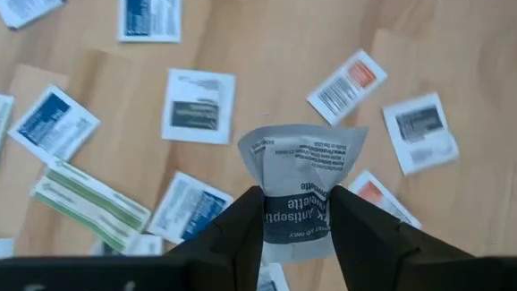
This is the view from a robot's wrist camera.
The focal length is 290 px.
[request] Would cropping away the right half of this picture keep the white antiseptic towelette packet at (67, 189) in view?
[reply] yes
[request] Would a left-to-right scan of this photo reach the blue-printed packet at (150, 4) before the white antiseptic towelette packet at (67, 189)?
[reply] no
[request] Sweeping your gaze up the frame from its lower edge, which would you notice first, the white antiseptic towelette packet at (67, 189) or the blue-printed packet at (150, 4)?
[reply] the white antiseptic towelette packet
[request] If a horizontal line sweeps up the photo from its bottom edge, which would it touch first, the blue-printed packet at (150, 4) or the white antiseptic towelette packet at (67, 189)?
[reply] the white antiseptic towelette packet
